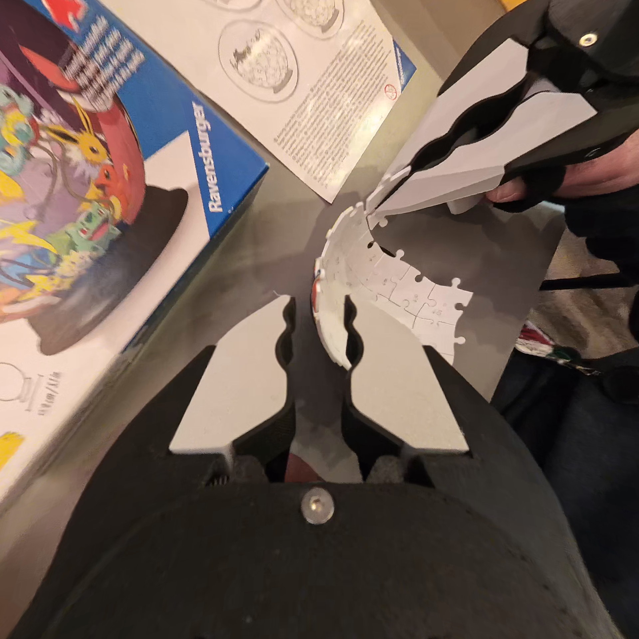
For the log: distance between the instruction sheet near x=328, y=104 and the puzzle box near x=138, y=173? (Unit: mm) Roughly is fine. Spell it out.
one hundred fifty-one millimetres

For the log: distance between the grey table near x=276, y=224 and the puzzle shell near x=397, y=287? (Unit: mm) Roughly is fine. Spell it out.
ninety-eight millimetres

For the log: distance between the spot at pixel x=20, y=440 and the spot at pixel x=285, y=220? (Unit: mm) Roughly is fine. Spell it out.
one hundred sixty-four millimetres

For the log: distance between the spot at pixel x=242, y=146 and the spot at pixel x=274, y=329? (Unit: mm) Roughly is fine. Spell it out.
ninety-one millimetres

